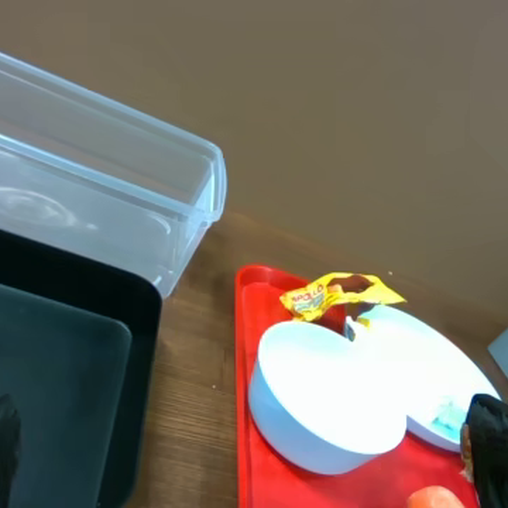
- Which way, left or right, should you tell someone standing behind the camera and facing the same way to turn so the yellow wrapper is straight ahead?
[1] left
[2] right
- 2
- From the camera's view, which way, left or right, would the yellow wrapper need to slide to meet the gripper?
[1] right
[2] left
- 2
